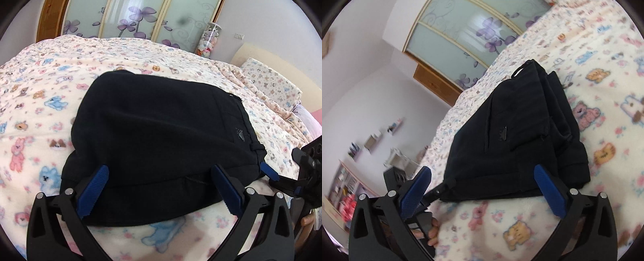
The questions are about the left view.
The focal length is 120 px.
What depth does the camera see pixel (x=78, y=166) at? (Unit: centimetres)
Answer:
8.9
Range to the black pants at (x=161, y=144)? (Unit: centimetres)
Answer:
11.9
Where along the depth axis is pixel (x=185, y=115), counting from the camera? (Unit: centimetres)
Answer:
16.5
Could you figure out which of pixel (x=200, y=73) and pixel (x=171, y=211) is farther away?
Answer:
pixel (x=200, y=73)
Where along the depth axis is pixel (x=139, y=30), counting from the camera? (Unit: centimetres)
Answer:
138.7
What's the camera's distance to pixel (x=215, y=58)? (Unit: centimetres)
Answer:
152.4
